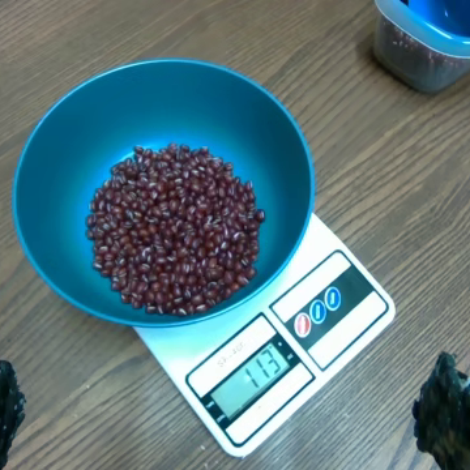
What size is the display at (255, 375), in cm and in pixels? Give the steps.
Real size: about 5.2 cm
Opposite edges: (219, 406), (281, 354)
Size in pixels = sqrt((281 - 219)^2 + (406 - 354)^2) = 81 px
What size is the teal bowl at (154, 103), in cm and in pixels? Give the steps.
Real size: about 16.6 cm
Opposite edges: (13, 193), (313, 193)
Size in pixels = 313 - 13 = 300 px
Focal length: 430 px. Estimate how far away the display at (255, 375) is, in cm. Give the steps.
Depth = focal length * real size / size in pixels = 430 * 5.2 / 81 = 27.6 cm
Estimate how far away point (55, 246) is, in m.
0.253
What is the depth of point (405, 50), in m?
0.352
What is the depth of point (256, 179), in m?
0.296
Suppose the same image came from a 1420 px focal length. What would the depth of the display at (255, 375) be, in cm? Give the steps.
Depth = focal length * real size / size in pixels = 1420 * 5.2 / 81 = 91.2 cm
